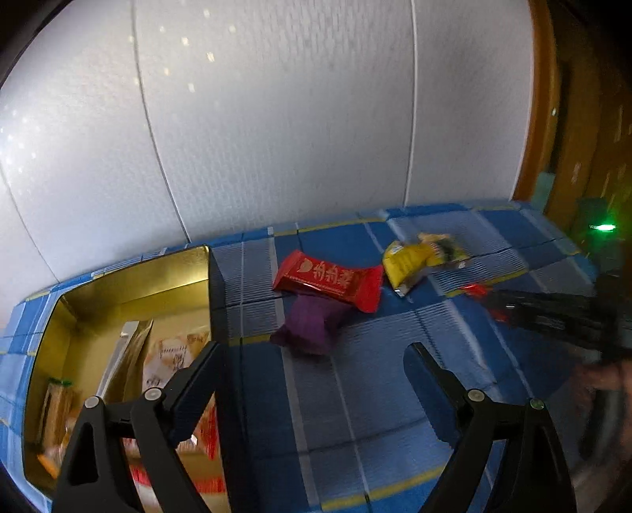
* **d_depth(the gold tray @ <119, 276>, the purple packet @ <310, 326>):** 1.6 in
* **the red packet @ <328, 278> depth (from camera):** 9.7 in
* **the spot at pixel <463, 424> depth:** 2.2 in
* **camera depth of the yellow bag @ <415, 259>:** 9.4 in
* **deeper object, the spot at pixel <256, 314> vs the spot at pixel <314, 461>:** the spot at pixel <256, 314>
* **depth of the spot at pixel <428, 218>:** 13.4 in
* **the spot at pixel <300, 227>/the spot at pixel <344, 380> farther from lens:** the spot at pixel <300, 227>
